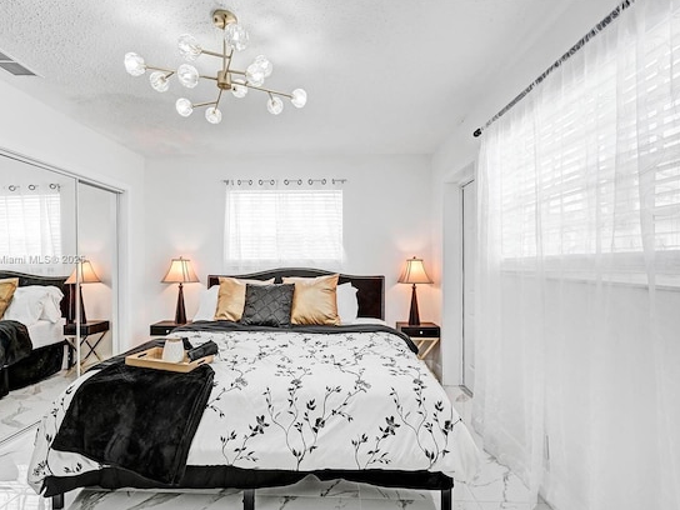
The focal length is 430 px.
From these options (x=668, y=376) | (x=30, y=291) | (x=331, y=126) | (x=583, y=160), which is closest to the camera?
(x=668, y=376)

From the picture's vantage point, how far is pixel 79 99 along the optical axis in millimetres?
3153

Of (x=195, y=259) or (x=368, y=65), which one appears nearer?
(x=368, y=65)

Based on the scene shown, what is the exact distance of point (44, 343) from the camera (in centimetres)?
328

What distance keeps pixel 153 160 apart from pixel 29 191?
1.87 meters

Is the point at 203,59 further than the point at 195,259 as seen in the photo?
No

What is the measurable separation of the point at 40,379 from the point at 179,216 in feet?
7.20

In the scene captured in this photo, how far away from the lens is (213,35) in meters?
2.29

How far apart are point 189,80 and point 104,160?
2.51 metres

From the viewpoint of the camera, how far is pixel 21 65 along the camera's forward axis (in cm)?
260

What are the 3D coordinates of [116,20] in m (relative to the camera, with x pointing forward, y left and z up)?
(2.13, 1.11, 1.17)

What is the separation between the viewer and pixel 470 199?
13.3ft

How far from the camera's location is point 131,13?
2.07m

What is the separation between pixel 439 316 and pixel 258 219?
222cm

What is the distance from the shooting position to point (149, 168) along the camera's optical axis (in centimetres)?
488

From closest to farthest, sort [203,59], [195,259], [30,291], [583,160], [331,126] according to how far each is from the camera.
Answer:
[583,160]
[203,59]
[30,291]
[331,126]
[195,259]

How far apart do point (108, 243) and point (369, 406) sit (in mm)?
3385

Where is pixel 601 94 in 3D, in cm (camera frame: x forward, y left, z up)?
(175, -103, 63)

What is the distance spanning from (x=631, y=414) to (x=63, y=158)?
13.2 feet

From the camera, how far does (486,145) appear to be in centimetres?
294

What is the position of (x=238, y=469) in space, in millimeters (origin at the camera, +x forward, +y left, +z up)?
(2097, 500, -1050)

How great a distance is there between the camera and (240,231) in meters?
4.82

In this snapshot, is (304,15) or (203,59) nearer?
(304,15)
